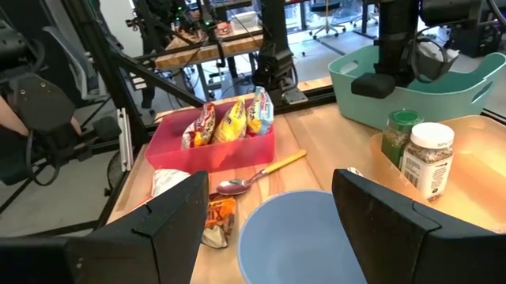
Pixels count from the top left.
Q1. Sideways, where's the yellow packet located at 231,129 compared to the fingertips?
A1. 5.0cm to the left

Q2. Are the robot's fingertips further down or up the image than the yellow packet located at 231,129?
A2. down

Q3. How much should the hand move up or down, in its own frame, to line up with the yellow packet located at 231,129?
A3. 9.6cm down

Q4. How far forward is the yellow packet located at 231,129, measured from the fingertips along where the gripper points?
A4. 36.3cm

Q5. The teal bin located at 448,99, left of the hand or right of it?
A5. right

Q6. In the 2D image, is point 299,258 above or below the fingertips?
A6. below

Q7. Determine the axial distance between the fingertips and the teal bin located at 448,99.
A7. 29.0cm

